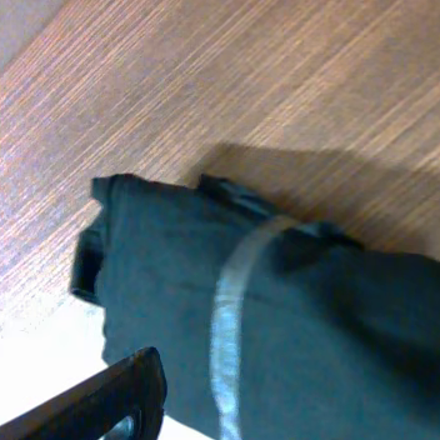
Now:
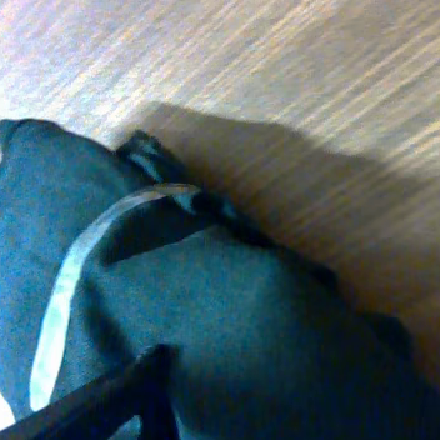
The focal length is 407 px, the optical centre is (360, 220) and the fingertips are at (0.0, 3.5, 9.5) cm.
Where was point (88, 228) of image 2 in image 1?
[231, 257]
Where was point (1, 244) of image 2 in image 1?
[140, 282]
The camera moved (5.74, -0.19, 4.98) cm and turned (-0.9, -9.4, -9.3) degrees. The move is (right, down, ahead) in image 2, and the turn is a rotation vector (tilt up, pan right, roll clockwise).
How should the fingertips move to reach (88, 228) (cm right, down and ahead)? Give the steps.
Same point in image 1: (231, 257)
Lens distortion: small
With the camera's turn undone = (231, 257) rotated by (0.9, 9.4, 9.3) degrees = (298, 234)
Disparity in x = 298 - 88 = 210 px
Pixels from centre = 298 - 360 = -62 px
Depth = (focal length × move right - pixels from centre × move ahead) / disparity = (407 × 5.74 - (-62) × 4.98) / 210 = (2336.18 - (-308.76)) / 210 = 2644.94 / 210 = 12.6 cm
Right of the camera = (x - centre x) × depth / focal length = (88 - 360) × 12.6 / 407 = -8.4 cm
Down from the camera = (y - centre y) × depth / focal length = (228 - 220) × 12.6 / 407 = 0.2 cm
From the fingertips = (right, down, depth) - fingertips = (-8.4, 0.2, 12.6) - (0.0, 3.5, 9.5) = (-8.4, -3.3, 3.1) cm
Between the fingers? no
